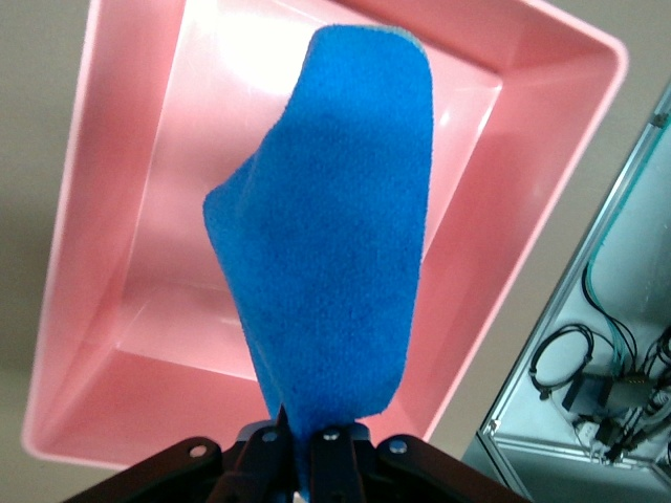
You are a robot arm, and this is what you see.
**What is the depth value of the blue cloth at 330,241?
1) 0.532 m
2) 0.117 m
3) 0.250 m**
2)

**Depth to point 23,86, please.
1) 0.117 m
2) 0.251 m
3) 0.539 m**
2)

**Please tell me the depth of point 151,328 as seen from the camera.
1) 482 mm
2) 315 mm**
2)

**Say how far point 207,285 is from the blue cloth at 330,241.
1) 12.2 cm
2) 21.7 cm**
2)

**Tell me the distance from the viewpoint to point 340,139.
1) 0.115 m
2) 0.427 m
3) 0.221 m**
1)

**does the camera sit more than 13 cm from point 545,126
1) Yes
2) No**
1)

